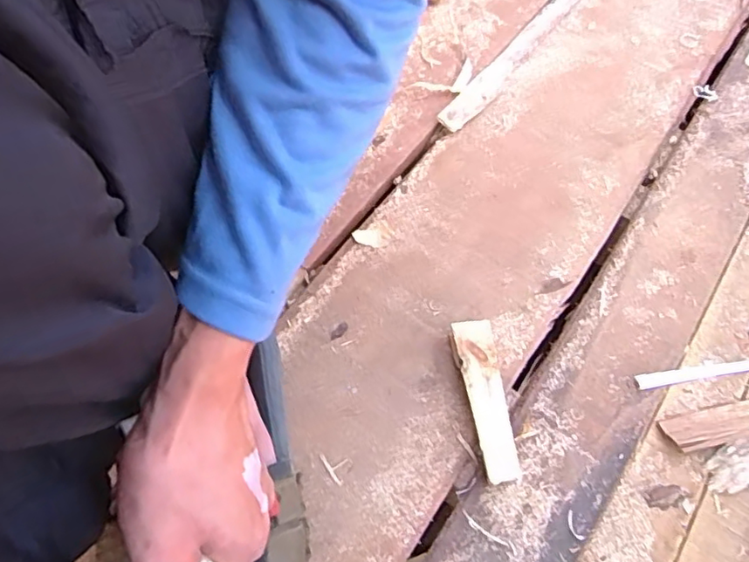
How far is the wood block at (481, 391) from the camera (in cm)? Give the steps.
Opposite edges: (469, 320), (502, 483)
True size: about 12.2 cm
Size in the image = sqrt((502 - 469)^2 + (483 - 320)^2) = 166 px
Focal length: about 600 px
Distance from the camera = focal length * true size / size in the image = 600 * 12.2 / 166 = 44.1 cm
